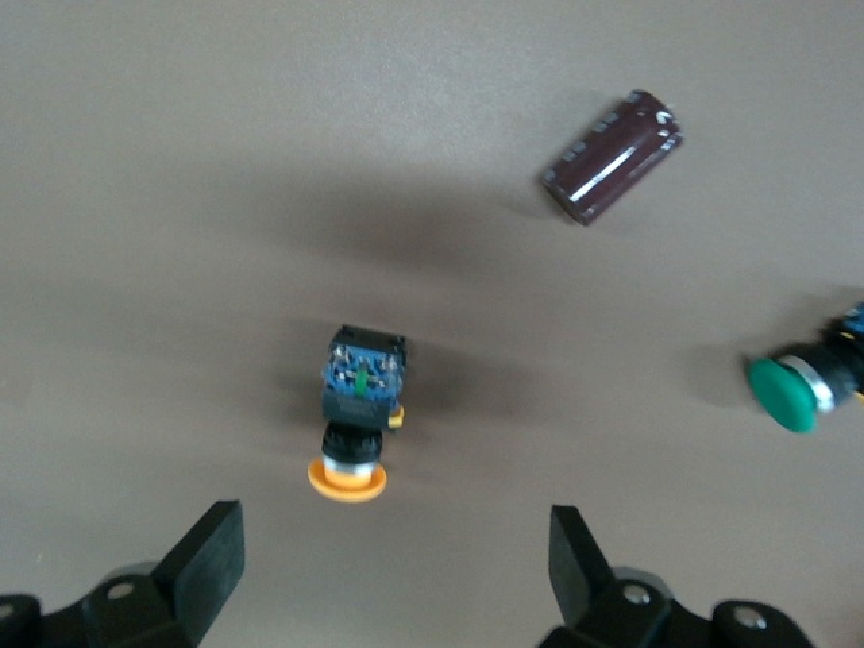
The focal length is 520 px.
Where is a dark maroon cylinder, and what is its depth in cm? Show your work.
Pixel: (616, 154)
Opposite edges: (587, 128), (637, 183)
Size in pixels = √((637 - 587)² + (183 - 128)²) = 74 px
Physical size ≈ 3.1 cm
Depth = focal length · physical size / size in pixels = 520 · 3.1 / 74 = 21.8 cm
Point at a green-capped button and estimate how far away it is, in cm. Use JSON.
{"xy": [797, 385], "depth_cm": 23.8}
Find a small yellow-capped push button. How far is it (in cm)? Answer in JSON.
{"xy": [358, 408], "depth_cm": 24.0}
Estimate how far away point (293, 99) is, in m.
0.226
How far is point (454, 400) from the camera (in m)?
0.271
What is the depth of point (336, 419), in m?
0.242
